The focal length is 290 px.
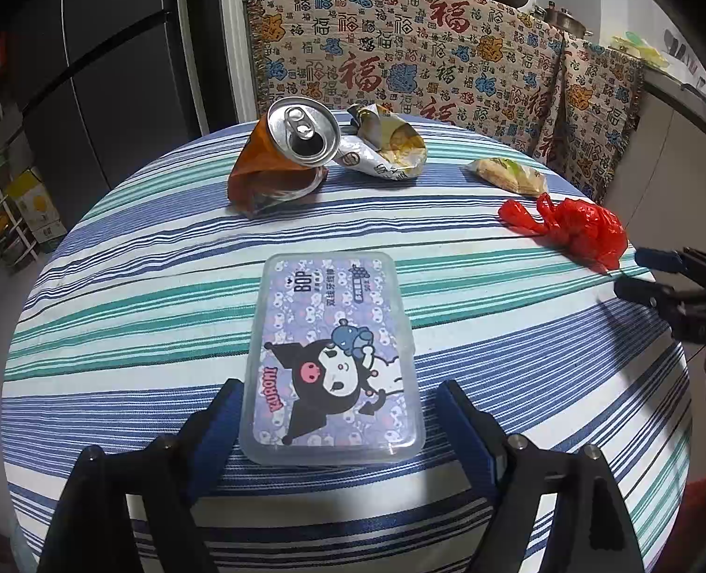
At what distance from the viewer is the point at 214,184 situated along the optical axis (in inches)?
8.71

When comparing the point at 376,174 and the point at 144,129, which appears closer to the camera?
the point at 376,174

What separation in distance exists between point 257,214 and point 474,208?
0.165 m

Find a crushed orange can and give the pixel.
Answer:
(281,159)

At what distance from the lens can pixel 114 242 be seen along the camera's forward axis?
0.169m

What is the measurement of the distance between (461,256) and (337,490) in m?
0.144

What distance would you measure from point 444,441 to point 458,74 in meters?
0.895

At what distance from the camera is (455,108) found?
2.327 ft

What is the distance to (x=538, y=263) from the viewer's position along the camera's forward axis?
16.9cm

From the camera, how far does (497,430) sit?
7.3cm

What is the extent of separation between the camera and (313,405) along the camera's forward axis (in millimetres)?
84

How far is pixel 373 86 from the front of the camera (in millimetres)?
659

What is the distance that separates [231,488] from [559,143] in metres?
1.082

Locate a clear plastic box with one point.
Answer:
[333,360]

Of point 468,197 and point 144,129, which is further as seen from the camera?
point 144,129

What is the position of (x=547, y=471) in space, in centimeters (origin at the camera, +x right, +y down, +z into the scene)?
(5.4, 4.9, 5.2)

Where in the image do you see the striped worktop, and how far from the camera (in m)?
(110,307), 0.127 m

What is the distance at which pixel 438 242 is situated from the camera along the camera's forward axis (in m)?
0.176

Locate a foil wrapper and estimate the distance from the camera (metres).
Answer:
(385, 150), 0.214 metres

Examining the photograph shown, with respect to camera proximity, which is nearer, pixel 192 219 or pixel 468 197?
pixel 192 219

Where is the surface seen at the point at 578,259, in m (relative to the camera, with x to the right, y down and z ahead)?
(0.181, -0.024, 0.177)

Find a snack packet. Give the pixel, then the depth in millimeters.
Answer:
(509, 175), 235 millimeters
